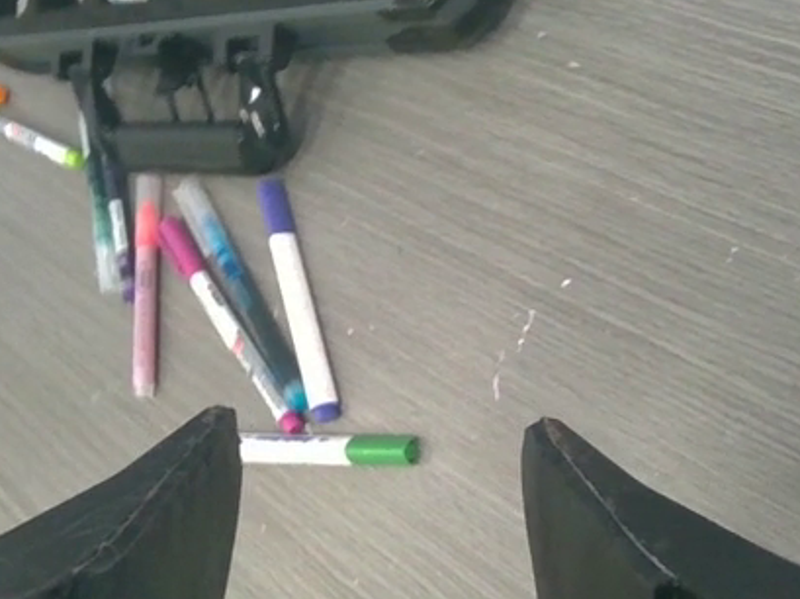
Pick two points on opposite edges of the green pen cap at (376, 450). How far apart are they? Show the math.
Actual size ≈ 3.3 cm
Edges: (345, 450), (419, 450)
Size in pixels = 419 − 345 = 74 px
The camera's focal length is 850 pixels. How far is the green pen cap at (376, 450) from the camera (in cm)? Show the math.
Depth = focal length × actual size / size in pixels = 850 × 3.3 / 74 = 37.9 cm
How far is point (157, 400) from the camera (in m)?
0.445
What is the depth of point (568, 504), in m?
0.109
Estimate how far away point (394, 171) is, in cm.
38.7
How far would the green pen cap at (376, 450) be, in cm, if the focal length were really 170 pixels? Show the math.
Depth = focal length × actual size / size in pixels = 170 × 3.3 / 74 = 7.6 cm
